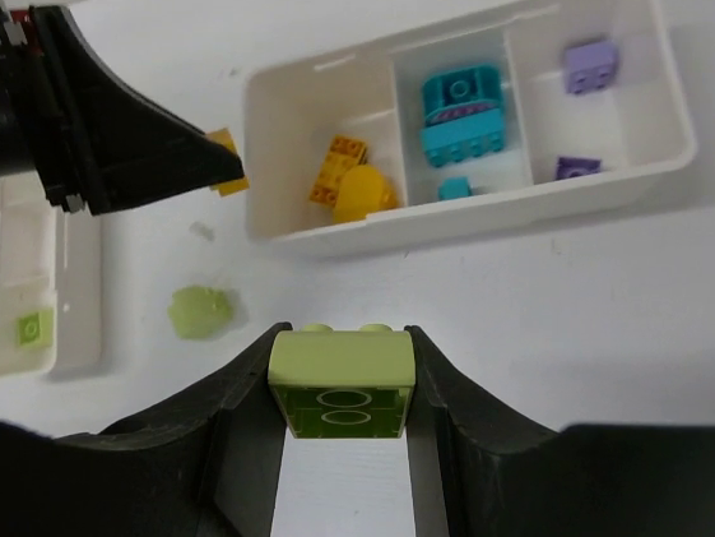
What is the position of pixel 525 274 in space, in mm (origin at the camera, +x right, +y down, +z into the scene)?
(131, 5, 386)

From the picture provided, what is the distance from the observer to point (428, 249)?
1.362 feet

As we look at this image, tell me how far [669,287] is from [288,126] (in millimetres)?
326

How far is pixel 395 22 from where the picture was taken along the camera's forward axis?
1.531ft

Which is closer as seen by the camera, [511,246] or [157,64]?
[511,246]

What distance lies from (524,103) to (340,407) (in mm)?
361

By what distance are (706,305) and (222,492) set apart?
0.377 meters

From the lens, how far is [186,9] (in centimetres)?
55.4

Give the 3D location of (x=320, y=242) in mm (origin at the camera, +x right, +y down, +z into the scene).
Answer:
(-28, -19, 378)

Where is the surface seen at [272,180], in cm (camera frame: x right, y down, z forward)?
(-6.7, -6.9, 39.8)

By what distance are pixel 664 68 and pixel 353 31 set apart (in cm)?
28.4

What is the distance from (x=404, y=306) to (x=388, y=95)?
0.180 m

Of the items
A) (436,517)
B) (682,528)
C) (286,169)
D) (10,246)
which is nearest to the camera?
(682,528)

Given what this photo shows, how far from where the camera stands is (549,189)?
0.992ft

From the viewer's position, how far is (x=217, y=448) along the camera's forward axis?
2.97 inches

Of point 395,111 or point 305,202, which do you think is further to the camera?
point 305,202

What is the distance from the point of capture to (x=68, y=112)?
0.245 meters

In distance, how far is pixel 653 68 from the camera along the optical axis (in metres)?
0.315

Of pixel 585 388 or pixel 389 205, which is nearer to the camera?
pixel 585 388

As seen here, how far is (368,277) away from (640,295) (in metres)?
0.208

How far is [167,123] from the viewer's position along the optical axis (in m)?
0.275

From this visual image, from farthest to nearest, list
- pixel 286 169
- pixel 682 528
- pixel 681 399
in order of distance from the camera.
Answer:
1. pixel 286 169
2. pixel 681 399
3. pixel 682 528

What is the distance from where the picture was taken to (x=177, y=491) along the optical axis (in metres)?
0.061
